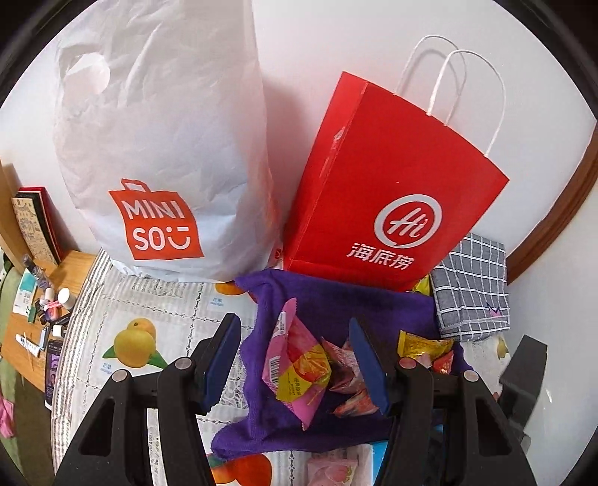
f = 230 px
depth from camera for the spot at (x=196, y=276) Around 11.0 inches
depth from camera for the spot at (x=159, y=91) Around 3.3 inches
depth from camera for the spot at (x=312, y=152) Around 10.6 inches
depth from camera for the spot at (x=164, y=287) Around 10.6 inches
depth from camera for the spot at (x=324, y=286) Around 12.1 inches
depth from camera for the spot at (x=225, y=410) Around 7.9 inches
